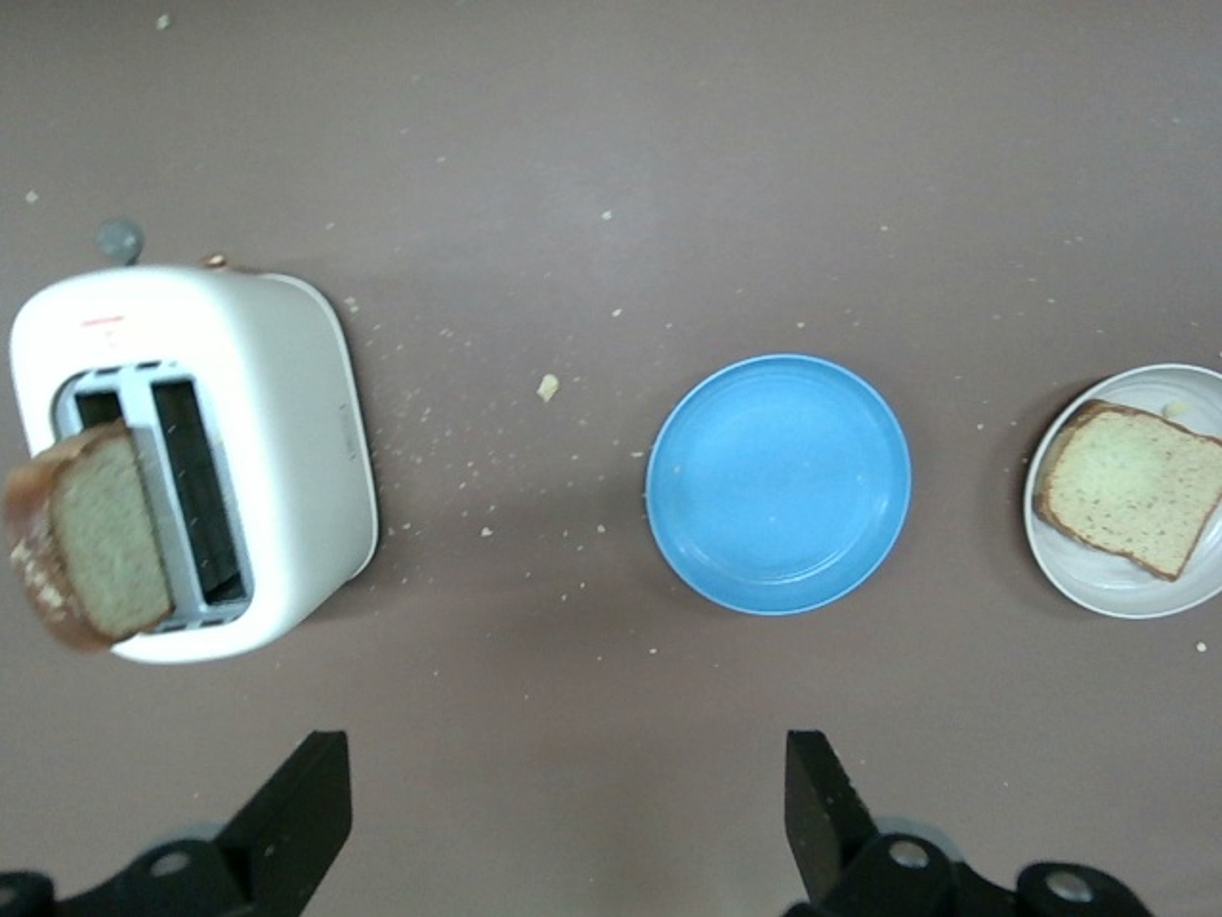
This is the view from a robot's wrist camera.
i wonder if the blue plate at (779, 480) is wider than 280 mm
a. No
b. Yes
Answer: a. No
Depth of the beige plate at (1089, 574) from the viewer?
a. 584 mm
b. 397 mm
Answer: a. 584 mm
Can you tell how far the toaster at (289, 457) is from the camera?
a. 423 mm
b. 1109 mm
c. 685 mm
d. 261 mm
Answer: a. 423 mm
